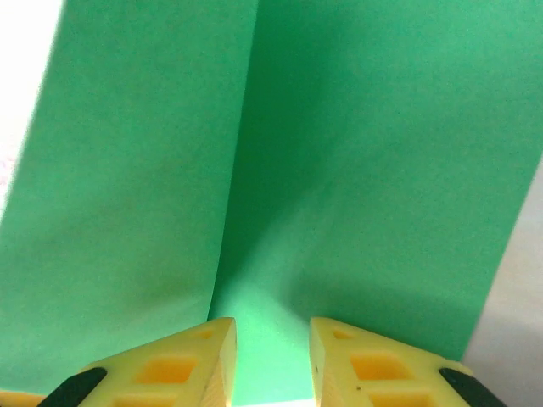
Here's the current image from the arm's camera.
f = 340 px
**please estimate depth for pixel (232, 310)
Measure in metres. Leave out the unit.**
0.113

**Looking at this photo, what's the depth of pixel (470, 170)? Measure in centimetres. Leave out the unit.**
6.5

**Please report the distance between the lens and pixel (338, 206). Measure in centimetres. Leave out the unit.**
8.6

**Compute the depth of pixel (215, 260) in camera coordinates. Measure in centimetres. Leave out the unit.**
11.1

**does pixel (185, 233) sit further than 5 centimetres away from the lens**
Yes.

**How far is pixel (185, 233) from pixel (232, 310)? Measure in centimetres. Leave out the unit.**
3.5

